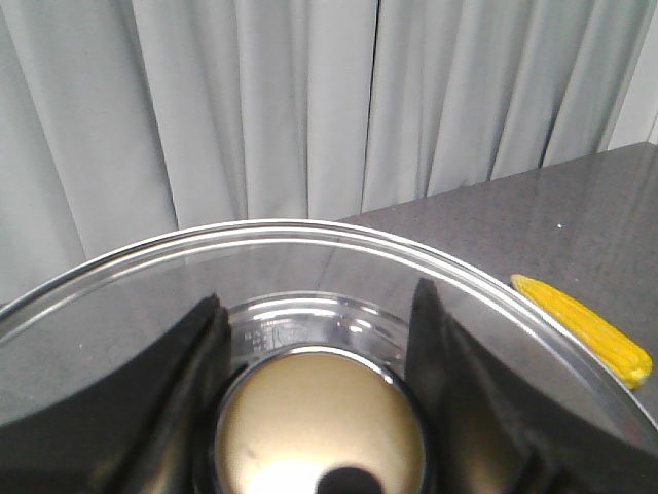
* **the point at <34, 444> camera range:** 0.063 m.
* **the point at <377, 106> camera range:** 0.712 m.
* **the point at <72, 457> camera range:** 0.061 m.
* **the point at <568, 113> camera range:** 0.903 m.
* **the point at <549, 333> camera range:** 0.161 m.
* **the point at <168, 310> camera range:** 0.166 m.
